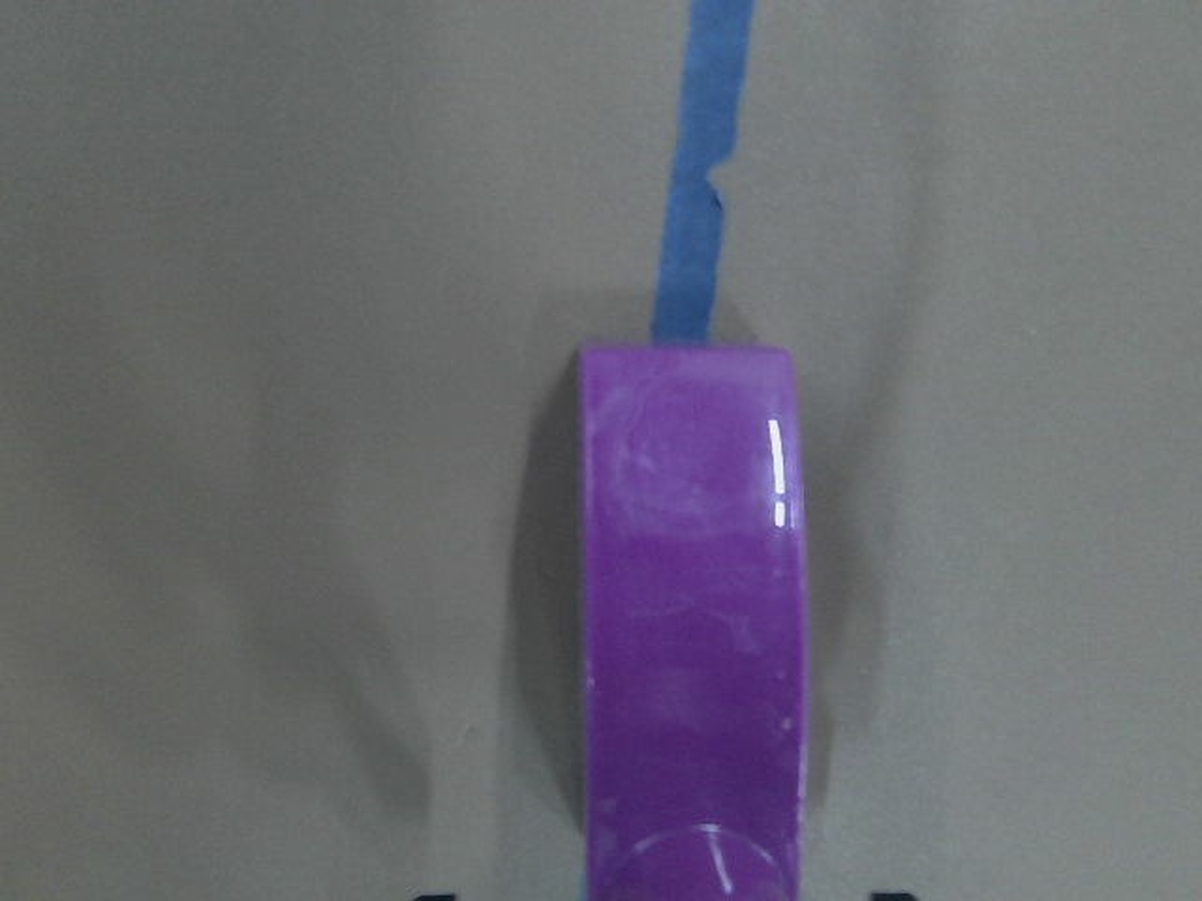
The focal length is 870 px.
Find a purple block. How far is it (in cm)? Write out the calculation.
Pixel: (695, 515)
Edge pixels: (586, 625), (803, 622)
Apparent size = sqrt((803 - 586)^2 + (625 - 622)^2) = 217 px
Actual size ≈ 3.0 cm
Distance from the camera = focal length * actual size / apparent size = 870 * 3.0 / 217 = 12.0 cm
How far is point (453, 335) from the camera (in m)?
0.145
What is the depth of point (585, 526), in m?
0.122
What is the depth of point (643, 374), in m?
0.124
